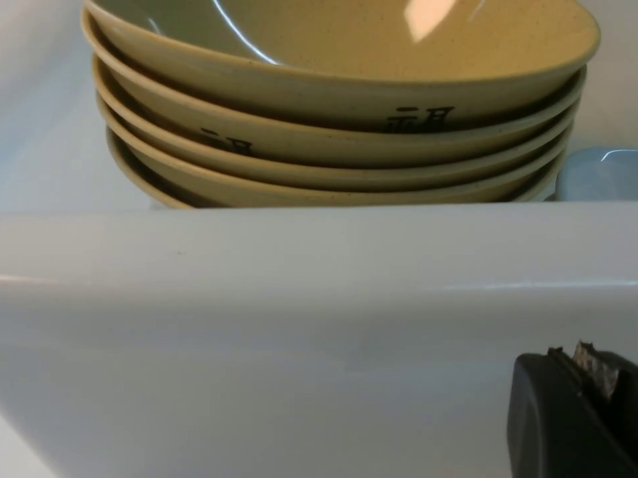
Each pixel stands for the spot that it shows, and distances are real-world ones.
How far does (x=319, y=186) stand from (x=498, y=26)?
7.18 inches

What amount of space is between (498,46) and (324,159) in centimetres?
17.2

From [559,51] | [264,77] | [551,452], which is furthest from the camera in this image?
[559,51]

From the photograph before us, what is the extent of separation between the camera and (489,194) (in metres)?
0.232

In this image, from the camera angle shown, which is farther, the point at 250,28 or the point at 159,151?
the point at 250,28

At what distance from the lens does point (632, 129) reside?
17.69 inches

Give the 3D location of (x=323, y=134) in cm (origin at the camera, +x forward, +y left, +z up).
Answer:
(19.8, -0.1, 3.4)

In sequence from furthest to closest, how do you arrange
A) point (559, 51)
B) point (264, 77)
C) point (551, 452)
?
point (559, 51) → point (264, 77) → point (551, 452)

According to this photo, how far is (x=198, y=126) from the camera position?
20.4 cm

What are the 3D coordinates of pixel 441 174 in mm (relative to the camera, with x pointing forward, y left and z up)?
(212, -43, 23)

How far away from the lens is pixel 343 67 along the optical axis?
366 millimetres

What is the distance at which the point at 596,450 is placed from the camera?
8.1 centimetres

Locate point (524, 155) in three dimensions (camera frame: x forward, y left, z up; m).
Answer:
(0.231, -0.080, 0.033)

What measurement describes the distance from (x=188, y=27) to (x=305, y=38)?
0.238 feet

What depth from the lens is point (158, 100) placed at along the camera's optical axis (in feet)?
0.669

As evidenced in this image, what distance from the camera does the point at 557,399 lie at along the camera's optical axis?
9.4 centimetres

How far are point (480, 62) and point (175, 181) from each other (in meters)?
0.197

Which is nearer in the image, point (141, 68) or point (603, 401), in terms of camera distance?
point (603, 401)

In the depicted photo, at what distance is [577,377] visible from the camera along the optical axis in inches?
4.01

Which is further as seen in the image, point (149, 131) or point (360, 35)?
point (360, 35)

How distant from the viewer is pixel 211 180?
21.0 centimetres

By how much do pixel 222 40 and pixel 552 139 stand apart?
19.3 cm

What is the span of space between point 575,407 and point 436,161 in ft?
0.436
